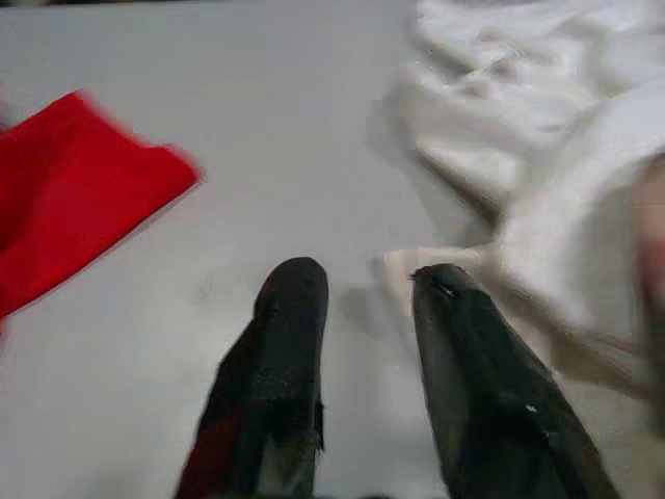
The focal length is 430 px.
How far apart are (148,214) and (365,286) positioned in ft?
0.359

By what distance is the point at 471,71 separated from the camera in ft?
0.981

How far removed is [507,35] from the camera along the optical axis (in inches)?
12.32

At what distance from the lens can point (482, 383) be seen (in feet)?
0.204

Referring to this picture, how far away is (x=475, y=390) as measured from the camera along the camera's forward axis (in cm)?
6.3

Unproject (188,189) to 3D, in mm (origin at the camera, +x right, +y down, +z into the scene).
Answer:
(-75, -32, 214)

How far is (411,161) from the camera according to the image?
0.235 metres

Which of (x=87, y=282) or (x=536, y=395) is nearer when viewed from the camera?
(x=536, y=395)

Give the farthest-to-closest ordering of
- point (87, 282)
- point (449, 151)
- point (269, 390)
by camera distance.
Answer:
point (449, 151)
point (87, 282)
point (269, 390)

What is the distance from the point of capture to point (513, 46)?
30.1 cm

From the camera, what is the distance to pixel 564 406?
61 mm

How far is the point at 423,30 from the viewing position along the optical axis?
35.2 cm

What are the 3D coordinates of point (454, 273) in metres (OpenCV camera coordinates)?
(0.025, 0.005, 0.087)

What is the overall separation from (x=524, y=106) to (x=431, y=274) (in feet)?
0.645

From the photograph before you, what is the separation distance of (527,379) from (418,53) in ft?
1.025

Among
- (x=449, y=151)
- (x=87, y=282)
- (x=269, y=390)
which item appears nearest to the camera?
(x=269, y=390)

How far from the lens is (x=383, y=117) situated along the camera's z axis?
262 mm

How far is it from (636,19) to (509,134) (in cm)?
21.0

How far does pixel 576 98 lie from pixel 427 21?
16.4 centimetres

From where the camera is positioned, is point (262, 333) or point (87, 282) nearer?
point (262, 333)

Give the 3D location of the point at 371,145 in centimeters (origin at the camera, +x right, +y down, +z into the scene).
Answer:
(2.1, -6.2, 24.4)

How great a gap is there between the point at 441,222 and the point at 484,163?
1.46 inches
